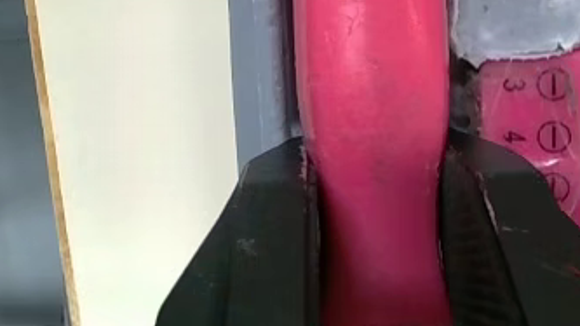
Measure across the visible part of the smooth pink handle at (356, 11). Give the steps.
Real size ≈ 2.0 cm
Edge pixels: (296, 14), (445, 7)
Size in the image = √((445 − 296)² + (14 − 7)²) = 149 px
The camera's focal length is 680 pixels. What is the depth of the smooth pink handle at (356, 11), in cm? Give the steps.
Depth = focal length × real size ÷ size in the image = 680 × 2.0 ÷ 149 = 9.1 cm
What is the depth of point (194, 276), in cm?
6.7
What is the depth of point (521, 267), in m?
0.064
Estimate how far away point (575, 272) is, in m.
0.064
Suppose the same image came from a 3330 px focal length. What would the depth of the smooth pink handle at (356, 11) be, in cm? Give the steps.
Depth = focal length × real size ÷ size in the image = 3330 × 2.0 ÷ 149 = 44.7 cm
